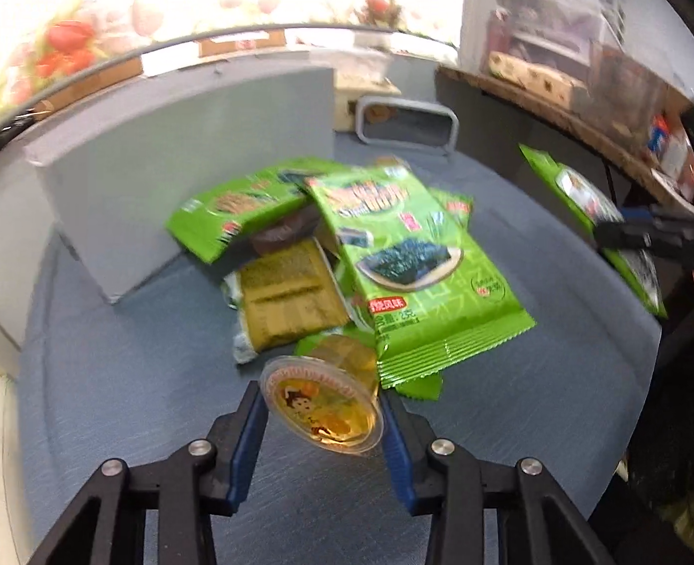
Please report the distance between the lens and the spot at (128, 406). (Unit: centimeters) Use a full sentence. Looking through the camera, the spot at (128, 406) is about 13.7 cm away.
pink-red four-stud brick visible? no
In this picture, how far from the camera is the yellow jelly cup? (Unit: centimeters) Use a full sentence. The distance from the camera to the yellow jelly cup comes out to 9.9 cm.
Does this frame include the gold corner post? no
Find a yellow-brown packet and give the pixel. (287, 299)
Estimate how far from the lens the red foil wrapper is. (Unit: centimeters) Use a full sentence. I can't find the red foil wrapper in this picture.
